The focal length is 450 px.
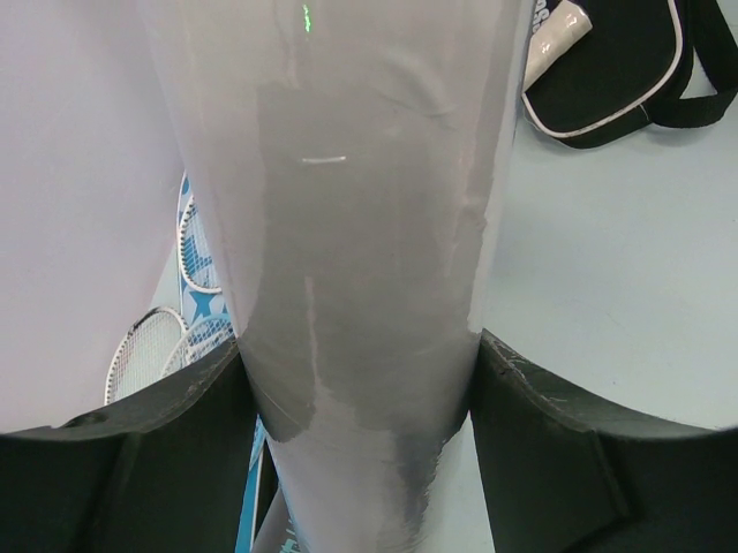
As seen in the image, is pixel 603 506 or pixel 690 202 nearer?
pixel 603 506

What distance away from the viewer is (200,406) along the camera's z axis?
0.086m

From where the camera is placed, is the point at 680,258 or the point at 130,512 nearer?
the point at 130,512

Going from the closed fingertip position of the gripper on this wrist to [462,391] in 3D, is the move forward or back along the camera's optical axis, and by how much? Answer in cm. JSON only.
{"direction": "back", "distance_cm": 2.8}

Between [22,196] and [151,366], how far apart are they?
272 mm

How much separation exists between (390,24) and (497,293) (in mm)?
307

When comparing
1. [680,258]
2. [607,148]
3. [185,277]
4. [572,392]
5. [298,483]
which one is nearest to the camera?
[572,392]

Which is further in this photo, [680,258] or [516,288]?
[516,288]

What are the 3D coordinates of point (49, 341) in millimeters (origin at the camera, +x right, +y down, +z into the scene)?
(-460, 87, 633)

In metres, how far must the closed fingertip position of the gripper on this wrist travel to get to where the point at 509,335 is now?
0.217

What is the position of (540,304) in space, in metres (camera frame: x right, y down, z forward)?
(0.122, 0.018, 0.329)

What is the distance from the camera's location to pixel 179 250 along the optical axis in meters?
0.635

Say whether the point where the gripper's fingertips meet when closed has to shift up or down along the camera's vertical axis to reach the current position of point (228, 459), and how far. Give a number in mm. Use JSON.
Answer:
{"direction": "down", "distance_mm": 24}

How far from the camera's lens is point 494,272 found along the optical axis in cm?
35.5

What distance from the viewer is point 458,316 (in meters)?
0.102

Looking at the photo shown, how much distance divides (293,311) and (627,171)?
30.2 cm

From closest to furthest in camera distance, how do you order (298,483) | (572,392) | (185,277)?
(572,392), (298,483), (185,277)

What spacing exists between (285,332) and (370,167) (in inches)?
1.60

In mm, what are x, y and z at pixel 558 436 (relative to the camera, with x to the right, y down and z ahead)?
(30, 25, 73)

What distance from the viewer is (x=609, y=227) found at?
0.309 metres

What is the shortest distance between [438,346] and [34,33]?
0.635 metres

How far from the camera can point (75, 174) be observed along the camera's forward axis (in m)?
0.580

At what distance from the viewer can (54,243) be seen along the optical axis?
592 millimetres

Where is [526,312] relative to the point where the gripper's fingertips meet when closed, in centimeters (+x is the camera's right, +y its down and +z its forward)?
(11.6, 0.7, 18.4)

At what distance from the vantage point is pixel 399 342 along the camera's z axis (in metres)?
0.095

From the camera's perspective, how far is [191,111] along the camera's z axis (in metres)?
0.075

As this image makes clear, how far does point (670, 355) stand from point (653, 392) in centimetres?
2.5
